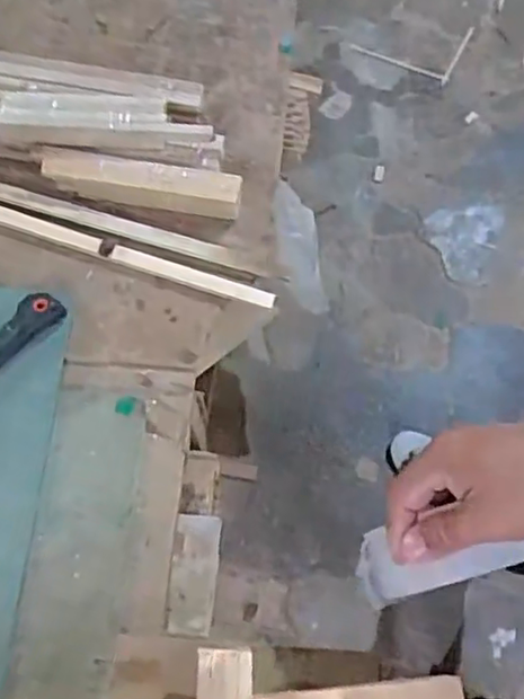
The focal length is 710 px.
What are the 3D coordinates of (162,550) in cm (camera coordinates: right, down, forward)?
(-7.6, 15.4, 54.5)

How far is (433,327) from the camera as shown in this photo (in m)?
1.473

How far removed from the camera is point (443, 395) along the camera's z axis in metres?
1.433

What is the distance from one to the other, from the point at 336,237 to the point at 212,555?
2.615 feet

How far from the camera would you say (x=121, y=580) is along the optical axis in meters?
0.529

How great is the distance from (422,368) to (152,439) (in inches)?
37.99

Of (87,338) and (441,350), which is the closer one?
(87,338)

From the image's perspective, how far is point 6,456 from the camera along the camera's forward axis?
549 mm

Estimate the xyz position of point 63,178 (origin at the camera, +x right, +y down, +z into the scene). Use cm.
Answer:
(-17.0, -14.6, 61.3)

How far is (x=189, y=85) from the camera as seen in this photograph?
2.191 ft

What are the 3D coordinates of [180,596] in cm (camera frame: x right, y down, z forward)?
(-10.9, 33.2, 95.7)

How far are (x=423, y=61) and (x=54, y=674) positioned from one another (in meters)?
1.675

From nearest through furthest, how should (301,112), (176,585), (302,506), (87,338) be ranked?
(87,338) < (176,585) < (301,112) < (302,506)

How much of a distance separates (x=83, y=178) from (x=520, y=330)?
1.102 meters

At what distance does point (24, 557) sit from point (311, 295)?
0.718m

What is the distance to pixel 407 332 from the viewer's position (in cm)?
146.7

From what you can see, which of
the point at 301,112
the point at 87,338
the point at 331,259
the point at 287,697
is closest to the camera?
the point at 287,697

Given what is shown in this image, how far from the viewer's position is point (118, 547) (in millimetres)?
538

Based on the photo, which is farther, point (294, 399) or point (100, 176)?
point (294, 399)

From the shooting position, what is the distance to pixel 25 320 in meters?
0.568

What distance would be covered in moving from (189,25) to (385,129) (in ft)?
3.426

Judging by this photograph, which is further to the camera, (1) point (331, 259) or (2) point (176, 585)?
(1) point (331, 259)

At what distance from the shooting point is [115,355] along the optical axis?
1.933 ft
